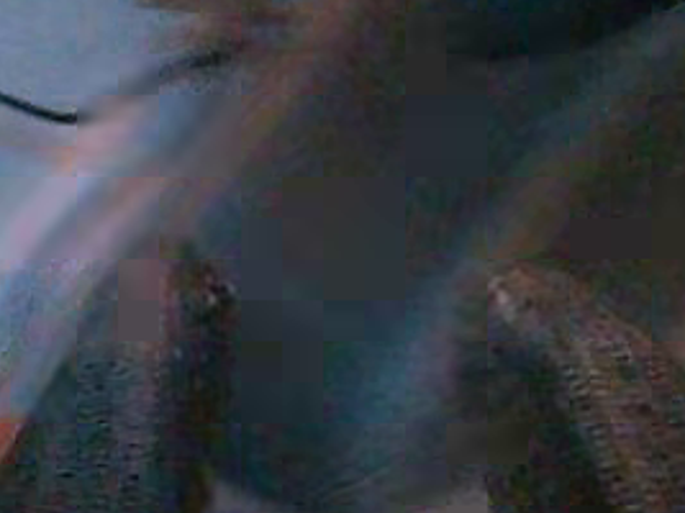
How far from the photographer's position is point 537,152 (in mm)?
616

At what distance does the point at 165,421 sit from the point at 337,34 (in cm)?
51.1

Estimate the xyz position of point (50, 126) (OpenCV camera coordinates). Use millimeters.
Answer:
(-167, -74, 583)

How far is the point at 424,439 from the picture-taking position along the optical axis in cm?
54.3

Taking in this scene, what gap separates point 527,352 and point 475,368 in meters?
0.011

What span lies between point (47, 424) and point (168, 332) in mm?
14

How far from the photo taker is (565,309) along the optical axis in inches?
3.45

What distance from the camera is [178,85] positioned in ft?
1.973

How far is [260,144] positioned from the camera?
545 millimetres

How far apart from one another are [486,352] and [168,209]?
45.4cm

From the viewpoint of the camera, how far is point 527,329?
87mm

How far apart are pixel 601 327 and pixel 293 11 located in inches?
21.14

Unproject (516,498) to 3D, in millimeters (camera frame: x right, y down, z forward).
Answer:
(14, 20, 88)

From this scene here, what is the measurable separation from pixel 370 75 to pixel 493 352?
0.493 metres

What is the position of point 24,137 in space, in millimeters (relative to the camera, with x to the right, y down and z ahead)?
(-180, -67, 576)

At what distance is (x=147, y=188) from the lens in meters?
0.575

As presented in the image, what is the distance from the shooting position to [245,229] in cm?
53.8

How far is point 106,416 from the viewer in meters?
0.072
